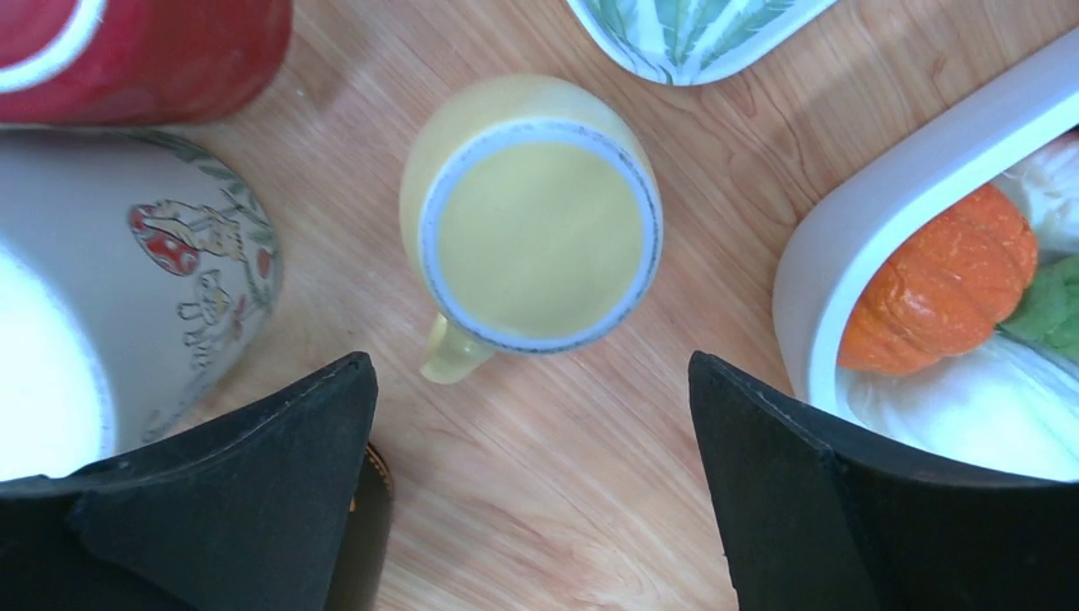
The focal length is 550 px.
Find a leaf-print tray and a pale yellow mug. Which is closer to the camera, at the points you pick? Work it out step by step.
Leaf-print tray: at (680, 41), depth ≈ 20.4 cm
Pale yellow mug: at (533, 215), depth ≈ 12.3 cm
Compare the depths: 12.3 < 20.4
Closer to the camera: pale yellow mug
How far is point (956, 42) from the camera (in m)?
0.22
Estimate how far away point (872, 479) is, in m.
0.07
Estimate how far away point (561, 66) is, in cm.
20.8
